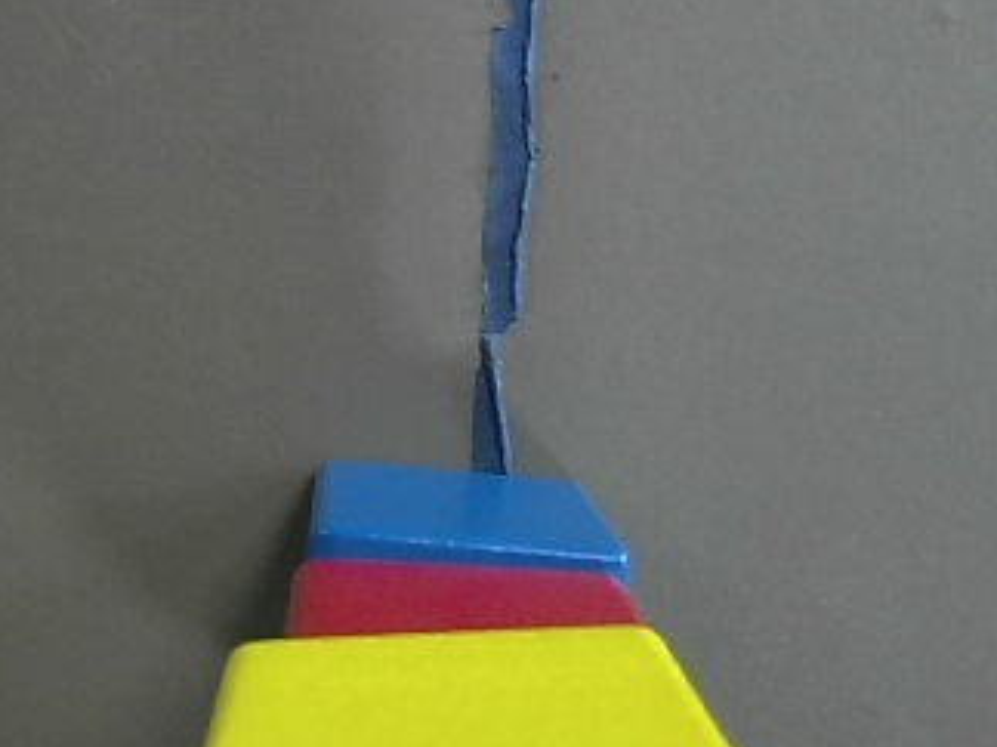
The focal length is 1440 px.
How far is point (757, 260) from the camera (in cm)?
27.3
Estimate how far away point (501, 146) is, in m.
0.269
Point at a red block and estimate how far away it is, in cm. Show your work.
Position in the image: (344, 597)
Endpoints: (291, 597), (631, 597)
Size in pixels = 631 - 291 = 340 px
Actual size: about 5.0 cm
Distance from the camera = focal length * actual size / size in pixels = 1440 * 5.0 / 340 = 21.2 cm
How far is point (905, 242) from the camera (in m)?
0.274
